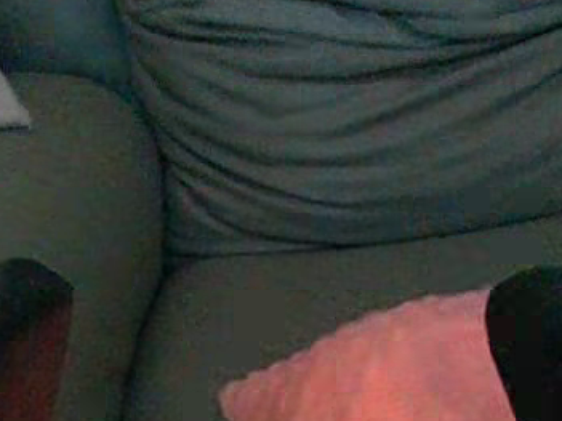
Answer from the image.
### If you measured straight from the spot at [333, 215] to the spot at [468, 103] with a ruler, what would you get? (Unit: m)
0.135 m

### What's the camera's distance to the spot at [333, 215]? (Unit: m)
0.524 m

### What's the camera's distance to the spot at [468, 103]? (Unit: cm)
52.3 cm

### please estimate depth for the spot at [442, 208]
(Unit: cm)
53.1 cm

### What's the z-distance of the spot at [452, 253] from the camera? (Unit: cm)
50.5 cm

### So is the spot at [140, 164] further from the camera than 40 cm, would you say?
yep

